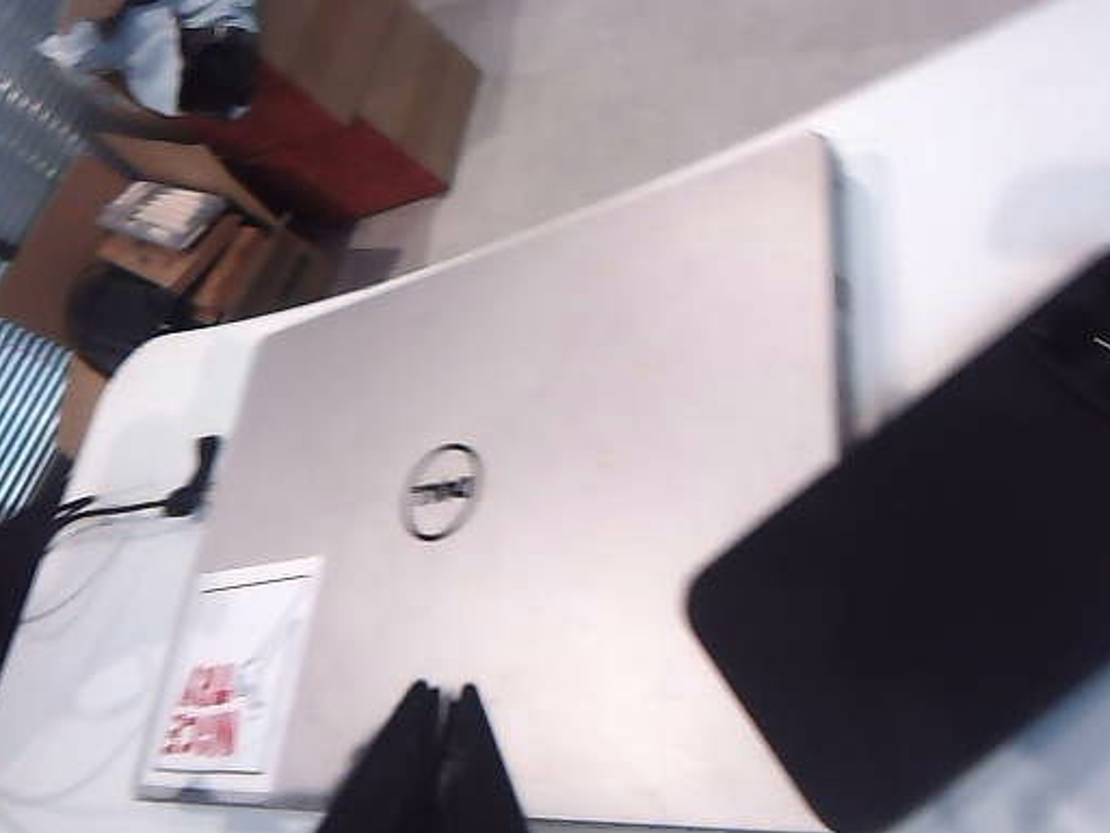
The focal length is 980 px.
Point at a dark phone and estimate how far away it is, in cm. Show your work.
Location: (1026, 520)
Edges: (911, 408), (1105, 661)
Size in the image = sqrt((1105 - 911)^2 + (661 - 408)^2) = 319 px
Actual size: about 7.6 cm
Depth = focal length * actual size / size in the image = 980 * 7.6 / 319 = 23.3 cm
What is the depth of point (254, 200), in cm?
179.2
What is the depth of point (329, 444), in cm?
44.9
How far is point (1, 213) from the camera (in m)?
2.051
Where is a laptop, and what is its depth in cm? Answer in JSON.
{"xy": [511, 444], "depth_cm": 37.5}
